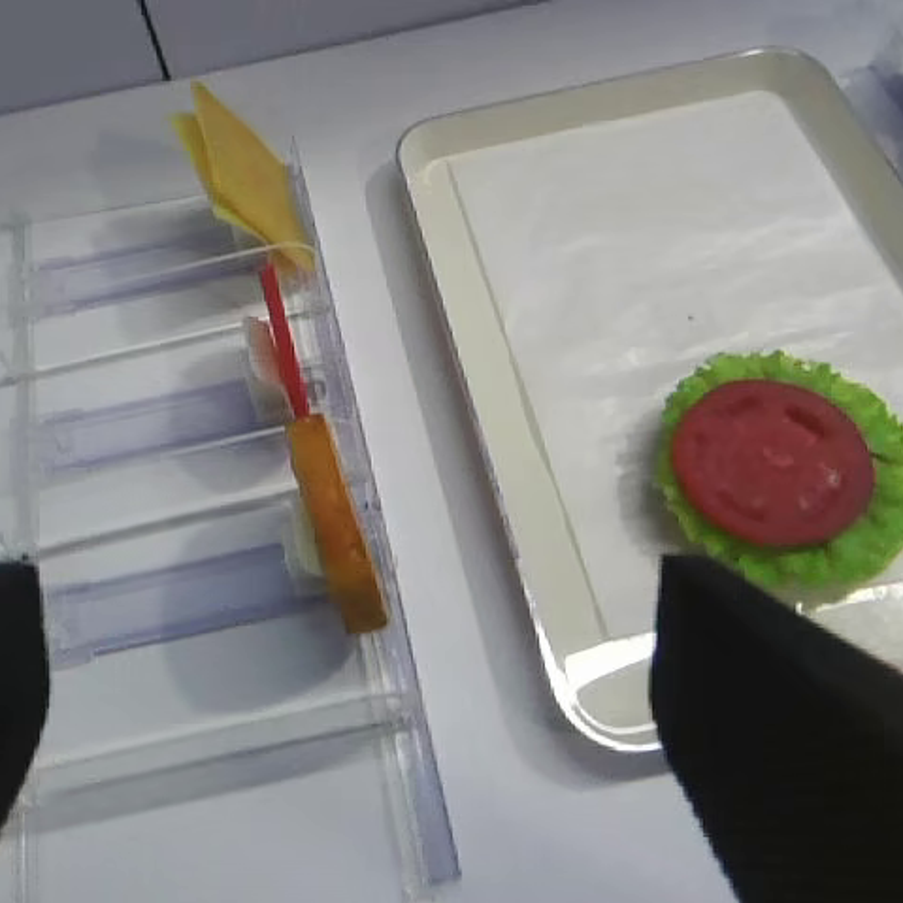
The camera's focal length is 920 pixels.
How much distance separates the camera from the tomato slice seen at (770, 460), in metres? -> The depth is 0.414 m.
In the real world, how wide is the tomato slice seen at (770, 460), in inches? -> I'd say 3.3 in.
